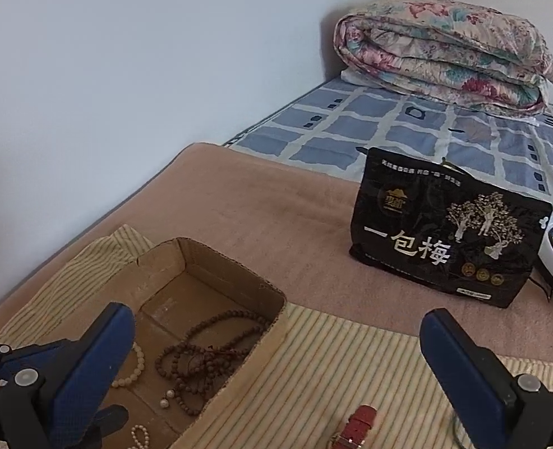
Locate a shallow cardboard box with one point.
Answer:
[254,347]

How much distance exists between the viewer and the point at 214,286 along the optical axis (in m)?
0.41

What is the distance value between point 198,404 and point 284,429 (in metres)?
0.09

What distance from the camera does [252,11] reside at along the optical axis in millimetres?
689

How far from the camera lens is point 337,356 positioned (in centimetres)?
34.0

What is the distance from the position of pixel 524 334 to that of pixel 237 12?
790mm

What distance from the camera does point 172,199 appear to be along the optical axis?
564 mm

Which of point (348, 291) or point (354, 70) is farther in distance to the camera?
point (354, 70)

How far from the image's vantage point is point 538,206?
29.7 cm

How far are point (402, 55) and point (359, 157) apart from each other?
0.52 m

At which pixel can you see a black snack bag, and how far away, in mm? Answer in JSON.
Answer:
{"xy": [446, 241], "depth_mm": 372}

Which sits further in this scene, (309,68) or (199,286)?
(309,68)

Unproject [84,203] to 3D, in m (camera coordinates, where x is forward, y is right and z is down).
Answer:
(0.507, -0.316, -0.032)

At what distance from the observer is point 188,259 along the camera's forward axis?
1.360 ft

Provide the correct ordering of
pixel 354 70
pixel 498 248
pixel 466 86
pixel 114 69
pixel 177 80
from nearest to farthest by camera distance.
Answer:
pixel 498 248, pixel 114 69, pixel 177 80, pixel 466 86, pixel 354 70

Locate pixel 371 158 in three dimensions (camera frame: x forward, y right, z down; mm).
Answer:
(390, 112, -76)

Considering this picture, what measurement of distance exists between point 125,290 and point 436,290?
37.8 cm

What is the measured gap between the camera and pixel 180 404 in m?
0.29

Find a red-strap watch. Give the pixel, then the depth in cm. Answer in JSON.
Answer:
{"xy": [349, 435], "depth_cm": 22.9}

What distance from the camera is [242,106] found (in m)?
0.79
